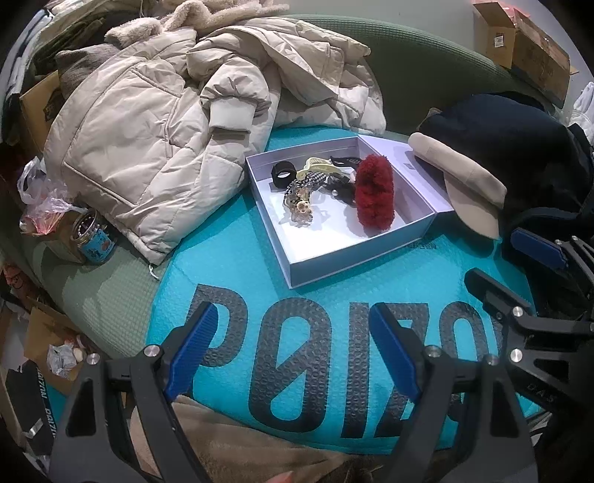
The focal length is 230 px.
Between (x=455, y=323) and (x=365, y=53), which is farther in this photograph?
(x=365, y=53)

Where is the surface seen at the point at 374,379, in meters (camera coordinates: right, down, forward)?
(0.090, 0.158, 0.209)

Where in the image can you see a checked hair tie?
(306, 182)

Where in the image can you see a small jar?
(91, 238)

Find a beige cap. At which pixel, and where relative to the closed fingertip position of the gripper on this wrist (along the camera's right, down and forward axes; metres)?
[472,190], offset (0.289, -0.114, 0.150)

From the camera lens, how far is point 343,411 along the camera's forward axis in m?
0.19

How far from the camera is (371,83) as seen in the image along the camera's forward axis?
495mm

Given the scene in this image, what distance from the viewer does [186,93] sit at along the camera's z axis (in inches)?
13.12

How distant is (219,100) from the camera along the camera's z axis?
12.65 inches

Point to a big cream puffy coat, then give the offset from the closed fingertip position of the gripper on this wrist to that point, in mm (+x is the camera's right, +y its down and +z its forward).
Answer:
[149,149], offset (-243, -186, 177)

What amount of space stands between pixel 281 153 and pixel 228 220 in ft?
0.49

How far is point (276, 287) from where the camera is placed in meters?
0.29

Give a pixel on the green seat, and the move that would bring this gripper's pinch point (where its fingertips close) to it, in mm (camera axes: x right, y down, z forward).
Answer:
(100, 294), offset (-335, 61, 153)

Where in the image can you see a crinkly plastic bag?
[35, 193]

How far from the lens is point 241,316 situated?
0.26 metres

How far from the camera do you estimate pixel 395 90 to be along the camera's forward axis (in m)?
0.49

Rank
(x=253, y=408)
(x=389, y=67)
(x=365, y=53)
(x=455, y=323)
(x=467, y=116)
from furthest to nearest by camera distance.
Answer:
1. (x=389, y=67)
2. (x=365, y=53)
3. (x=467, y=116)
4. (x=455, y=323)
5. (x=253, y=408)

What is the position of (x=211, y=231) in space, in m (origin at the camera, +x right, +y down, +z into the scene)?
(-0.129, -0.012, 0.346)

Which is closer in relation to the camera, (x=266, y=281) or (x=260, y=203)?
(x=266, y=281)

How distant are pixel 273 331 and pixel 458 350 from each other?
0.24 m

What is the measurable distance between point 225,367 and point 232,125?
0.34 meters

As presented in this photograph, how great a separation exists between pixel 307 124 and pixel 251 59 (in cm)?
18.9

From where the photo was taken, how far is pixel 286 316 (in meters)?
0.26
